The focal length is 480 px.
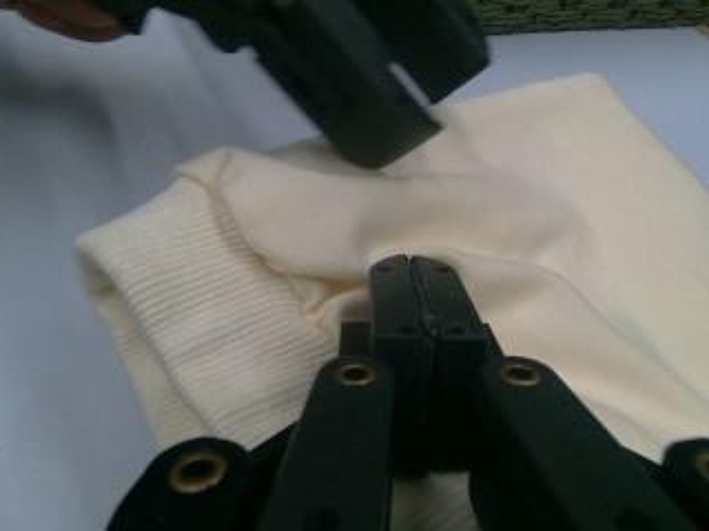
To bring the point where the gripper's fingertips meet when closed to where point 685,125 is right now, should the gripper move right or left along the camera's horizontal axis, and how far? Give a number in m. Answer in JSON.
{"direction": "right", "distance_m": 0.186}

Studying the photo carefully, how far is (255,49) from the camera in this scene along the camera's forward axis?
0.335ft

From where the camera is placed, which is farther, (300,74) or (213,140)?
(213,140)

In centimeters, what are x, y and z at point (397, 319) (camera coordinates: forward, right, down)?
(7.4, 0.7, 0.8)

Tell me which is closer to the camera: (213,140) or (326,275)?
(326,275)

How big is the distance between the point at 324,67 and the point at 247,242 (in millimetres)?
39

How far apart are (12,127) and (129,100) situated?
0.044 metres

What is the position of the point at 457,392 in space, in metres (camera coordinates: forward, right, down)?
(0.071, 0.015, 0.019)

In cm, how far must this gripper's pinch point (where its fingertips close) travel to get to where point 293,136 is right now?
12.1

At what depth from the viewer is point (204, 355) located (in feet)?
0.277

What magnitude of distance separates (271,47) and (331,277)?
0.049 metres

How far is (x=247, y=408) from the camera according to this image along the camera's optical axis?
0.273 feet

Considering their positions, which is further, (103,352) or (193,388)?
(103,352)

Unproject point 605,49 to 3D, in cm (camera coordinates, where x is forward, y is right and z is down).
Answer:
(32.8, 17.5, -15.0)

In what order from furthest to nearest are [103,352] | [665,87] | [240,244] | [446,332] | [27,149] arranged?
1. [665,87]
2. [27,149]
3. [103,352]
4. [240,244]
5. [446,332]

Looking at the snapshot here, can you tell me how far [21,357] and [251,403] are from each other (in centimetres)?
8.6

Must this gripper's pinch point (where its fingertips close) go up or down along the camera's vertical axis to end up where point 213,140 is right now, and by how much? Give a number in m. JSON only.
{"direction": "up", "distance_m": 0.058}

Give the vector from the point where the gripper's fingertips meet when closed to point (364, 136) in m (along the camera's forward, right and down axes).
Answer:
(-0.005, -0.010, -0.035)

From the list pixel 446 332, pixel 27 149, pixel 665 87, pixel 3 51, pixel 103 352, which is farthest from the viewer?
pixel 665 87

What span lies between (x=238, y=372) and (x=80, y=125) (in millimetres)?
156

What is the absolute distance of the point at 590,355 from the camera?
0.109 metres

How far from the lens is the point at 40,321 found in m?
0.138

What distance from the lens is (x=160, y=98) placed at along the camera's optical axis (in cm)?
21.0

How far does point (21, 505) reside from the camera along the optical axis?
11.0cm

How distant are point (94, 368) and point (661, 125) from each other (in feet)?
1.010

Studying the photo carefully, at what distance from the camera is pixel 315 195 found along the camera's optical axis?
9.8 centimetres

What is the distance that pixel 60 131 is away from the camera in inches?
7.37
